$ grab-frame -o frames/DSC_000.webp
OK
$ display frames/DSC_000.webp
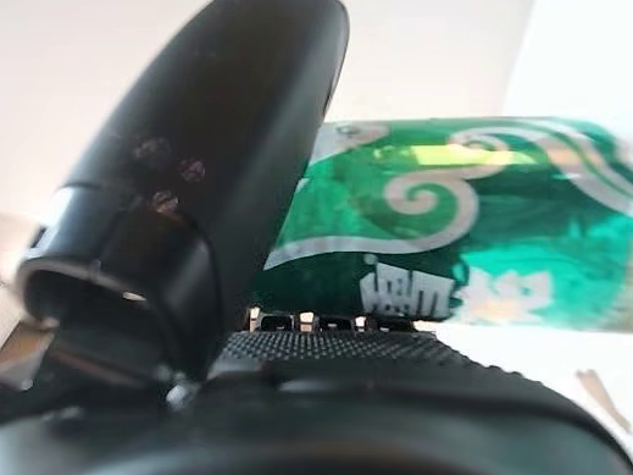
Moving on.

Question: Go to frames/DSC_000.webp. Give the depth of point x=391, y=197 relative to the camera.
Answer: 87 millimetres

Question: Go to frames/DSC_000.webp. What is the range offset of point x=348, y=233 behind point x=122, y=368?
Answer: 34 millimetres

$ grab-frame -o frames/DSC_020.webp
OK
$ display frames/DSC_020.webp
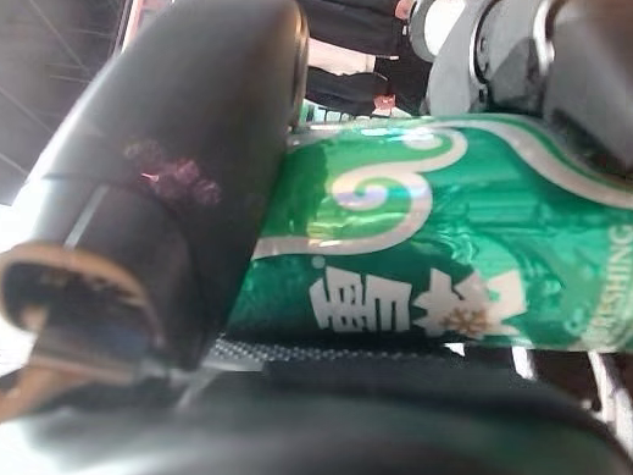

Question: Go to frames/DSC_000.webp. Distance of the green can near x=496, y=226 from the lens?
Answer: 87 millimetres

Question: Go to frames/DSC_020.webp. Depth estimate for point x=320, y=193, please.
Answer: 66 millimetres

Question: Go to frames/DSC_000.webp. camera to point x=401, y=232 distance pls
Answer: 87 millimetres

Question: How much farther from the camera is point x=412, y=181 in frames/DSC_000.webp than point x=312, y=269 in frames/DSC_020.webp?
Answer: 21 millimetres

